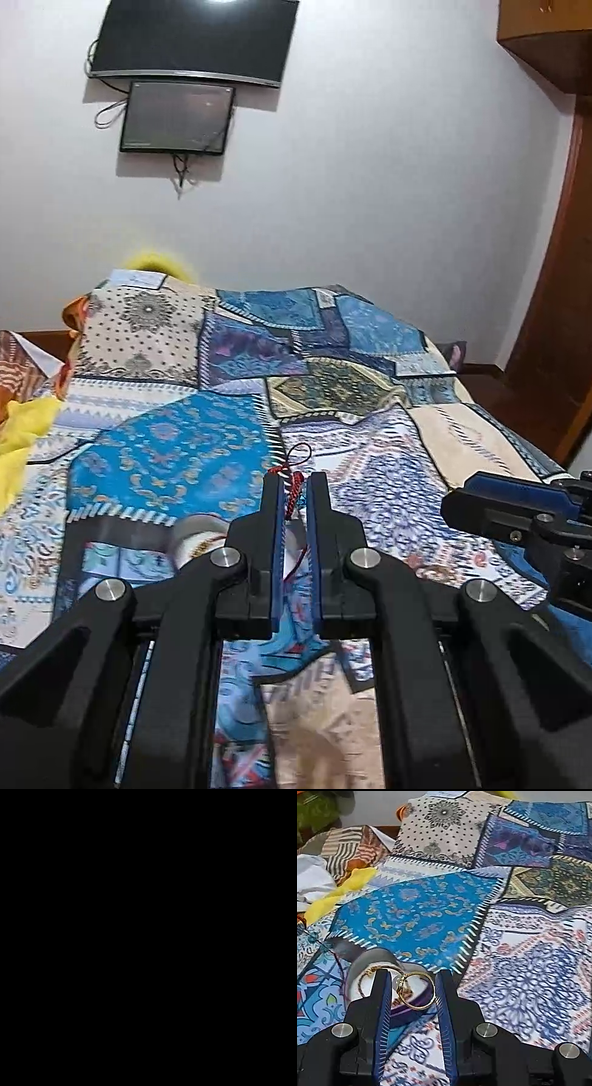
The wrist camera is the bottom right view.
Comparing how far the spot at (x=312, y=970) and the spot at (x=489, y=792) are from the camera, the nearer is the spot at (x=312, y=970).
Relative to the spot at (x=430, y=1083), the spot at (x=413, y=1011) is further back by 8 centimetres.
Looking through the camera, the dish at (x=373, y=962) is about 33 centimetres away.
